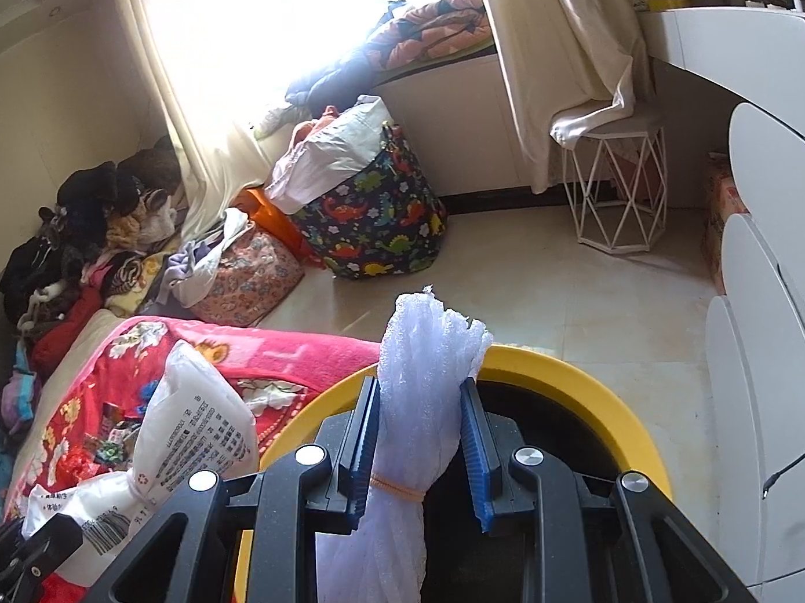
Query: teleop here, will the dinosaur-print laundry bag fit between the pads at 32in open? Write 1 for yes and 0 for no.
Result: 1
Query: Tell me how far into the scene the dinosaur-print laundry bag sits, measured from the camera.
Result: 45.5in.
